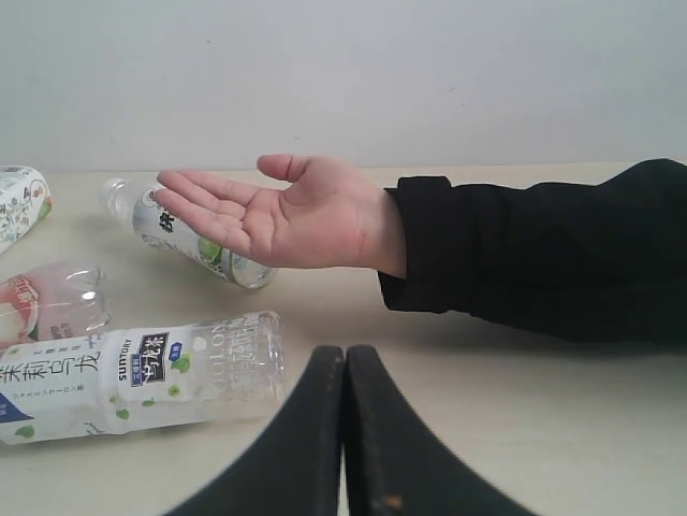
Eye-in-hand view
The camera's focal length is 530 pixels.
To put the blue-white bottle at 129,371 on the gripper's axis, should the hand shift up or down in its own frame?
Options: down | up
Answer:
down
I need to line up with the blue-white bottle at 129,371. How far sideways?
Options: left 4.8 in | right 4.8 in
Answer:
left 4.8 in
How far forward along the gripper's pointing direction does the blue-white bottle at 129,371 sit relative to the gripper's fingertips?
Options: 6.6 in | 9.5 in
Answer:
6.6 in
